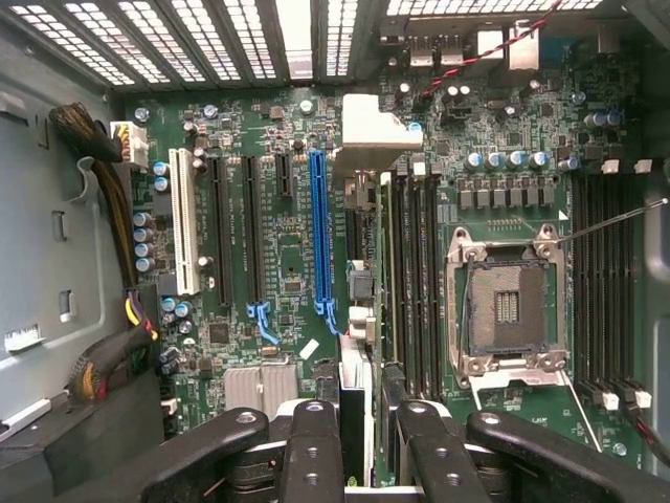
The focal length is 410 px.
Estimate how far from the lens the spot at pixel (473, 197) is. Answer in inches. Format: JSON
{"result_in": 10.1}
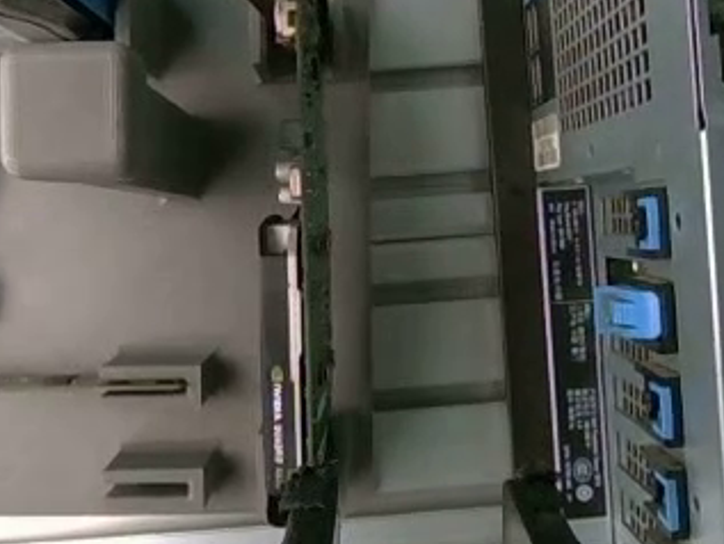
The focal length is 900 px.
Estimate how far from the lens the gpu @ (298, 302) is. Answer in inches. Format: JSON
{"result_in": 10.1}
